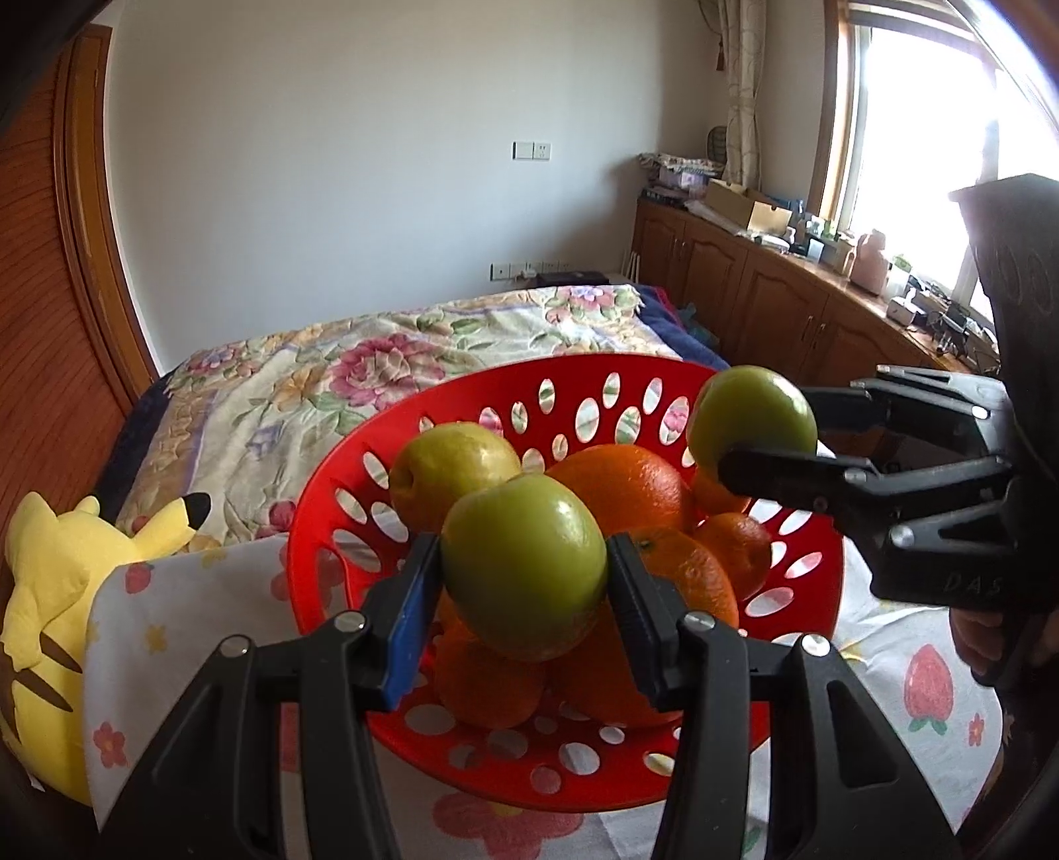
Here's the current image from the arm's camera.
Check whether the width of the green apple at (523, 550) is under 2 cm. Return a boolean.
False
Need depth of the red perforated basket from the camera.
~10.8 cm
